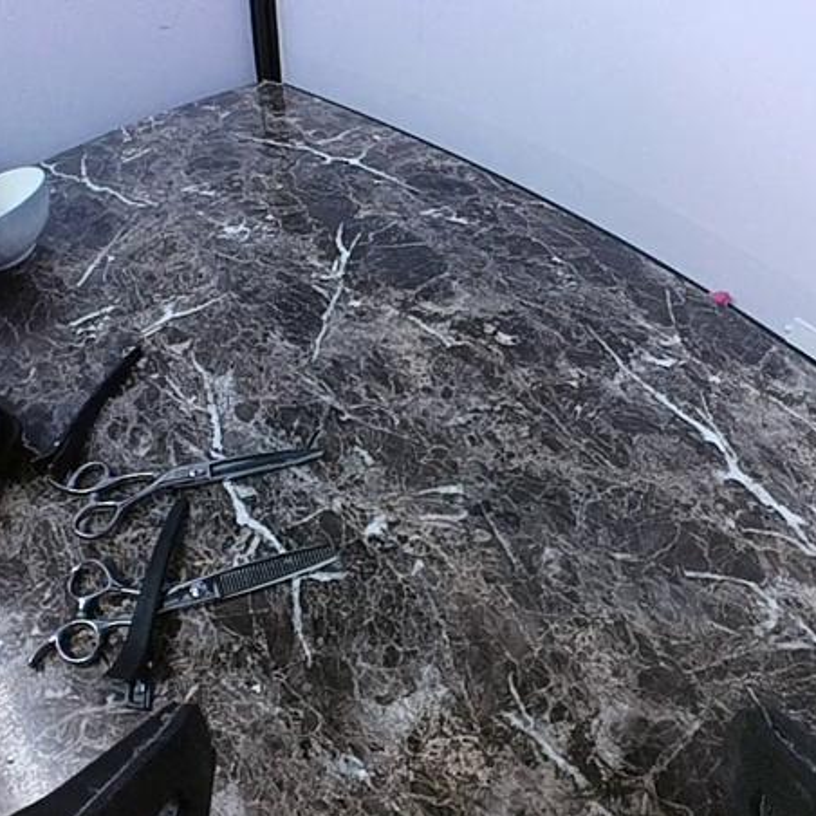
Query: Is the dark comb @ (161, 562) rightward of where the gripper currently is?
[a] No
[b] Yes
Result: a
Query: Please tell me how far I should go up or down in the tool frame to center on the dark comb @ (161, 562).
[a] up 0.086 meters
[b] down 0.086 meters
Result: b
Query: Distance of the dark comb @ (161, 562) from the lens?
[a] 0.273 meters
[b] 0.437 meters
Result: a
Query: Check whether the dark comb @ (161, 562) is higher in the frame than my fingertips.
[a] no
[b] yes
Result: b
